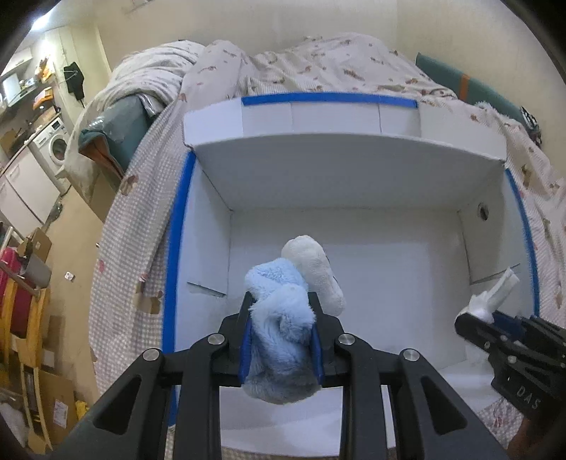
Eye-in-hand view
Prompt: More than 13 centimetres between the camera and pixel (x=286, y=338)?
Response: No

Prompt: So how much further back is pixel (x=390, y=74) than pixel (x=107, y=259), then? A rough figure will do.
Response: 47 centimetres

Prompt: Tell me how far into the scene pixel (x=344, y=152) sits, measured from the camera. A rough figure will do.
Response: 17 centimetres

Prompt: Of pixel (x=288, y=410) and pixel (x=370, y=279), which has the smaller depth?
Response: Pixel (x=288, y=410)

